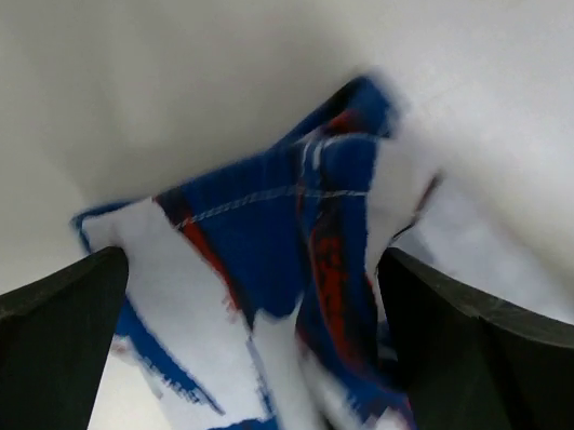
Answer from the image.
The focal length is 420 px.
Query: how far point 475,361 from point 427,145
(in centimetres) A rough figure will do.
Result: Roughly 9 cm.
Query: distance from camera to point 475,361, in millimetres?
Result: Roughly 84 mm.
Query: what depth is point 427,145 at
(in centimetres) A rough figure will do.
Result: Roughly 15 cm.
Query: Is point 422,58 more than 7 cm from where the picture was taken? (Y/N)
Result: Y.
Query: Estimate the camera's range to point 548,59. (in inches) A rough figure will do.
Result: Roughly 6 in.
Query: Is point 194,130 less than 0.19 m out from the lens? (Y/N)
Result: Y.
